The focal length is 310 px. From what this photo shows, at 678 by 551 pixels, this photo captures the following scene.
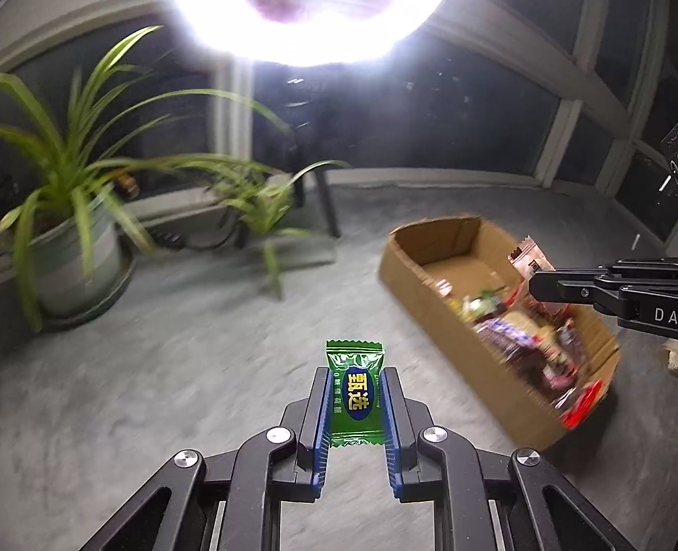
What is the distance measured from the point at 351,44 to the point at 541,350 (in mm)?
327

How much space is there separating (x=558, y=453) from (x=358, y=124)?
0.55 metres

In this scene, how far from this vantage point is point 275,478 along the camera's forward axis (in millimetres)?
64

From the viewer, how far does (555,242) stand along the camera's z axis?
514mm

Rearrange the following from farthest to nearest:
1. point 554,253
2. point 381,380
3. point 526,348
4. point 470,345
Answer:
point 554,253 > point 470,345 > point 526,348 > point 381,380

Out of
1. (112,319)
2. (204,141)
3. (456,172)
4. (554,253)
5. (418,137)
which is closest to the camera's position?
(112,319)

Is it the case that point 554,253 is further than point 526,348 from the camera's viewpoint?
Yes

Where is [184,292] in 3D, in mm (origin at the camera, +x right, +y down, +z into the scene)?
(-167, 16, 302)

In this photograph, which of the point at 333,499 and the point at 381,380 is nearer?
the point at 381,380

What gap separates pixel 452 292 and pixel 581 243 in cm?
48.3

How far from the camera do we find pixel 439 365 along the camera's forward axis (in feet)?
0.89

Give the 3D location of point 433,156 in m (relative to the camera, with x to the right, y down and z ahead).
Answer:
(0.200, -0.261, 0.609)

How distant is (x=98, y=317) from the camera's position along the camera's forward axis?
0.26 meters

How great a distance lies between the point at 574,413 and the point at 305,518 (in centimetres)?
21.1

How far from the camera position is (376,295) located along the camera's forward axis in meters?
0.33

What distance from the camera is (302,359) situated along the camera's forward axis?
0.26 m

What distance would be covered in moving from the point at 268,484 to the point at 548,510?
6.5 cm

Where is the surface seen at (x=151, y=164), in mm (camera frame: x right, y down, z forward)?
(-192, -115, 256)

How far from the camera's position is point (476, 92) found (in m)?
0.53

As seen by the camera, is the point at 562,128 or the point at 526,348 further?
the point at 562,128

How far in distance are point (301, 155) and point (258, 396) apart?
255 mm

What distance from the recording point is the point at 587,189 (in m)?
1.00

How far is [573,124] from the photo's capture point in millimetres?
633
